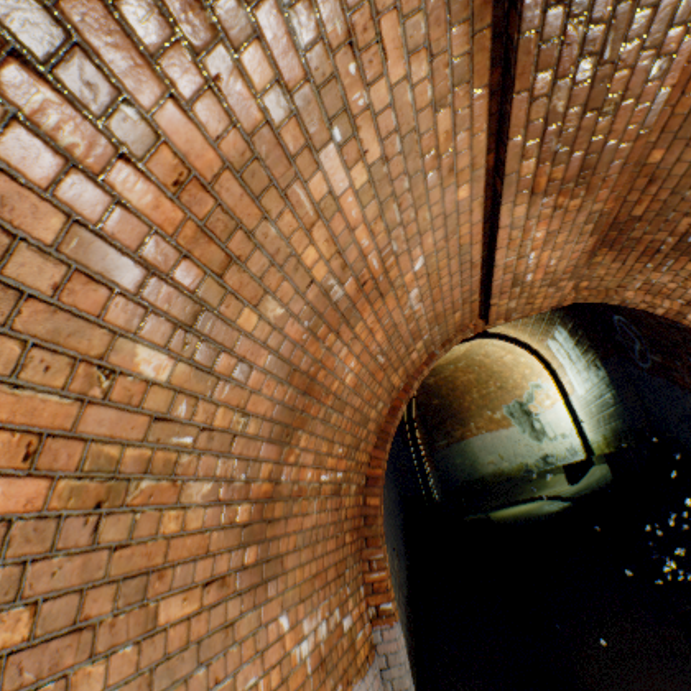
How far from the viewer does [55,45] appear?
3.13 feet

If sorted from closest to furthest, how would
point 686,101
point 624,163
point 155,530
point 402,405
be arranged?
point 155,530, point 686,101, point 624,163, point 402,405

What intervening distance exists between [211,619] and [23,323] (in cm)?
153

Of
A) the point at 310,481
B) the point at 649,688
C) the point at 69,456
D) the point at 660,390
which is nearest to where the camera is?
the point at 69,456

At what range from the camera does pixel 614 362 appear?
9.63 meters

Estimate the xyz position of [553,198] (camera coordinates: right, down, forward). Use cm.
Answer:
(125, -89, 300)

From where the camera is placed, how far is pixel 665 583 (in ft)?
22.8

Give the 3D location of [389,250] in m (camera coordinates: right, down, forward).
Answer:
(0.25, -0.53, 2.85)

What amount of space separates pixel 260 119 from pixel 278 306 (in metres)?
0.89

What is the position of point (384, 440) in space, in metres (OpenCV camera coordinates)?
(0.39, 0.89, 5.26)

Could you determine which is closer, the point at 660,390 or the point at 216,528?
the point at 216,528

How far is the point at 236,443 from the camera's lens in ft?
7.58

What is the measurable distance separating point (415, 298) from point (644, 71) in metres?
2.03

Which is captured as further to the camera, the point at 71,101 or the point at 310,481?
the point at 310,481

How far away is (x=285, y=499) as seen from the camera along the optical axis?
120 inches

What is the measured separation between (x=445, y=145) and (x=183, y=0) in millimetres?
1513

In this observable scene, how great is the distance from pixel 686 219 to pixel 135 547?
3.95 metres

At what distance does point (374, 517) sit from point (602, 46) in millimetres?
4293

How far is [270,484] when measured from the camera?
9.16 ft

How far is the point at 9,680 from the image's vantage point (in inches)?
51.3

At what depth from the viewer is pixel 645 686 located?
19.5 feet

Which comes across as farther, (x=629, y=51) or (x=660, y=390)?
(x=660, y=390)

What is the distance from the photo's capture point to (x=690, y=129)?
270cm
